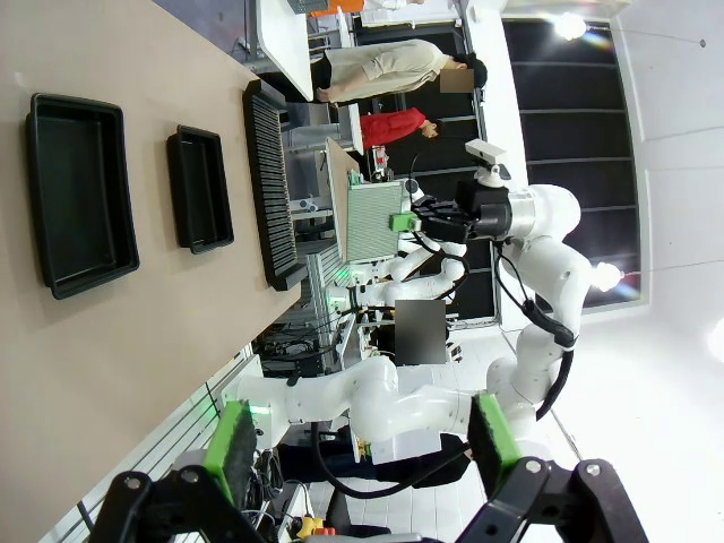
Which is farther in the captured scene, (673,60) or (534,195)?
(673,60)

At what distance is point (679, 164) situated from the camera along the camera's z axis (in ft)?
11.913

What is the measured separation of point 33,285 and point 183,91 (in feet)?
1.378

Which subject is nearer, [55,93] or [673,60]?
[55,93]

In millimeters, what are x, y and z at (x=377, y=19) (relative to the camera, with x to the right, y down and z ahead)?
(169, -2946, 4033)

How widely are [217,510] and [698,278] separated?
5258 millimetres

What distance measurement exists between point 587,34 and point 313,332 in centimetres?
532.7

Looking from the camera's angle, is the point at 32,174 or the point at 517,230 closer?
the point at 32,174

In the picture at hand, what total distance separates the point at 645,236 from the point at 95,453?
19.905 feet

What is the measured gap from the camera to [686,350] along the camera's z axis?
3639mm

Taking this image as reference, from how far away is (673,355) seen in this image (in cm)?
365.0

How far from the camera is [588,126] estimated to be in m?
4.621

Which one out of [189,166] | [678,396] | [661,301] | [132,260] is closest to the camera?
[132,260]

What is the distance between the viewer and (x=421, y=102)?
4935mm

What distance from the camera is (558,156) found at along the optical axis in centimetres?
479.0

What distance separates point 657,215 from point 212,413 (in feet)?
18.241

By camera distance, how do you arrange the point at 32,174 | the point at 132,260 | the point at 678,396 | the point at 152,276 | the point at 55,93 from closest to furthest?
the point at 32,174
the point at 55,93
the point at 132,260
the point at 152,276
the point at 678,396

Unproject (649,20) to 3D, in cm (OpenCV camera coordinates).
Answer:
(347.6, -309.8, 330.4)

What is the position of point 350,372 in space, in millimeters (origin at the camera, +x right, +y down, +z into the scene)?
(-30, 229, 959)

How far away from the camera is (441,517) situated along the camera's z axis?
2677 mm

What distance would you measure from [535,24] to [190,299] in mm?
5687

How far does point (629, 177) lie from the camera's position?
15.391 feet

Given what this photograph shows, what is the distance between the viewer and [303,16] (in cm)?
144.5
